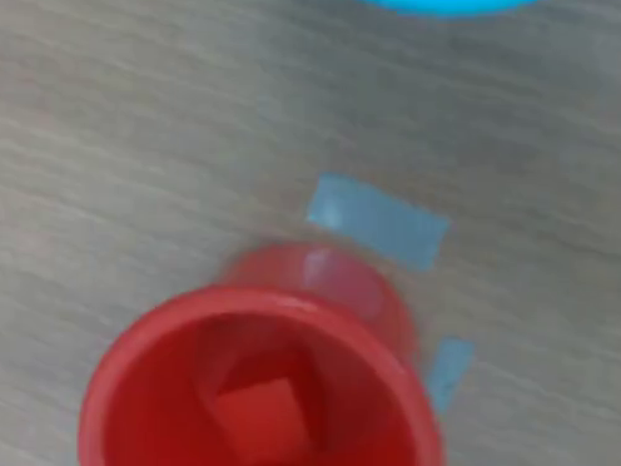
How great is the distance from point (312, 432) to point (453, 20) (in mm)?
133

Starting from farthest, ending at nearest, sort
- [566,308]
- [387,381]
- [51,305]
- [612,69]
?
[51,305]
[566,308]
[612,69]
[387,381]

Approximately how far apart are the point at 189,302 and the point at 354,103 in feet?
0.29

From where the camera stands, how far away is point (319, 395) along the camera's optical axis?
258mm

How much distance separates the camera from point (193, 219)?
25.8 cm

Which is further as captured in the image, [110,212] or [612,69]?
[110,212]

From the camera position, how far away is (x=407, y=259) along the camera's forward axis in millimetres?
250

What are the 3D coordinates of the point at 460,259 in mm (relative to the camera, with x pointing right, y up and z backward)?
(48, -9, -247)

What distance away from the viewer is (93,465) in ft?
0.67

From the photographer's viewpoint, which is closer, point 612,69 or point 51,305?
point 612,69

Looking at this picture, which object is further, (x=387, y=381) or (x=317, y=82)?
(x=317, y=82)

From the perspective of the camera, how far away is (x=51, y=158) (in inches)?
10.24

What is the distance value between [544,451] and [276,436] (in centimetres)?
9.4

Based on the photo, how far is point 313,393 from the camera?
0.822 ft

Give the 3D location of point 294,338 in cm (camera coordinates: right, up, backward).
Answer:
(-0.5, -3.6, -25.9)

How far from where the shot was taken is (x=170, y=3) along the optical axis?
0.785 feet

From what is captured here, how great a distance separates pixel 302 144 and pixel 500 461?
0.13 meters

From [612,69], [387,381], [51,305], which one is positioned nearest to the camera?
[387,381]

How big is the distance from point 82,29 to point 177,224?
6.9 centimetres

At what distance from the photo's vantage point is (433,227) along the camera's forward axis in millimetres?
246

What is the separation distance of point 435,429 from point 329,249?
0.255 feet

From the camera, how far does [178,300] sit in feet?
0.61

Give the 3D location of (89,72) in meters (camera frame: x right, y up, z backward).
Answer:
(-0.071, 0.052, -0.250)
